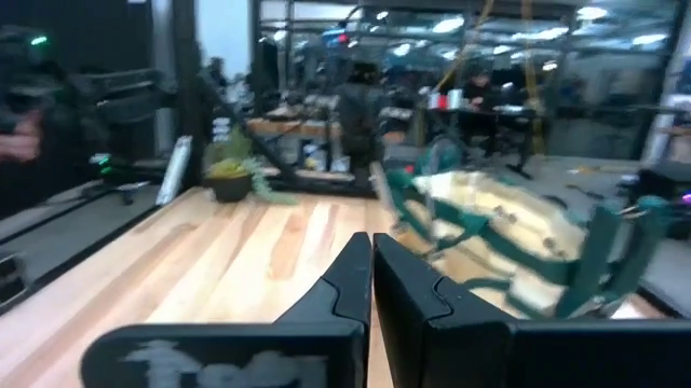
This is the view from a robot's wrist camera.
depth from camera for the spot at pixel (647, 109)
I'd say 4.15 m.
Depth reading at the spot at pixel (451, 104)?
About 4.10 m from the camera.
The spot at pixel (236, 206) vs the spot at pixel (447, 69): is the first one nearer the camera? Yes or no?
Yes
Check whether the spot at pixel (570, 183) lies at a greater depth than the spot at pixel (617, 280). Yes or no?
Yes
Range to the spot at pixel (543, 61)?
4.27 m from the camera.
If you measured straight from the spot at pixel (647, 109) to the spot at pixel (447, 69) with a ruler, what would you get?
roughly 2.45 m
